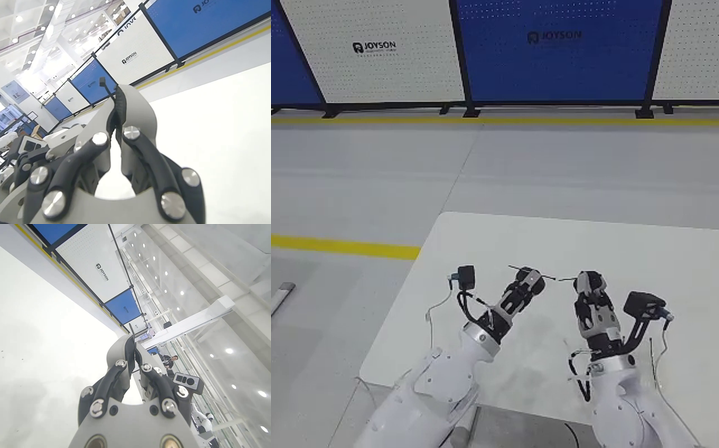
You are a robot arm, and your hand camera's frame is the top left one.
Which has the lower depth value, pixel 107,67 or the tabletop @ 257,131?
tabletop @ 257,131
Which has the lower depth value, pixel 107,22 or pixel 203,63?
pixel 203,63
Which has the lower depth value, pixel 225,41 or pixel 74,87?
pixel 225,41
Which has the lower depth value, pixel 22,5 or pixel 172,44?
pixel 172,44
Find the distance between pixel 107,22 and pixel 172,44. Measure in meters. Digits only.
6.92
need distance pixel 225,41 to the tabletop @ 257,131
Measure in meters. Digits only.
2.18
